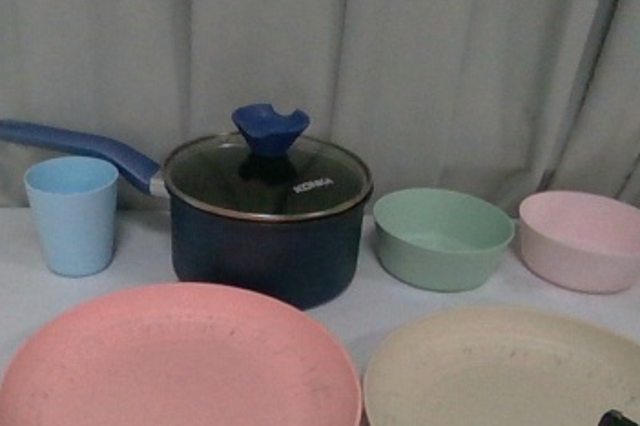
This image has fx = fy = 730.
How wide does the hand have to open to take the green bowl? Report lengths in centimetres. A gripper closing on the green bowl needs an opening of about 11.2cm.
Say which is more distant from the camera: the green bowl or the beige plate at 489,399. Between the green bowl and the beige plate at 489,399, the greater distance from the camera belongs to the green bowl.
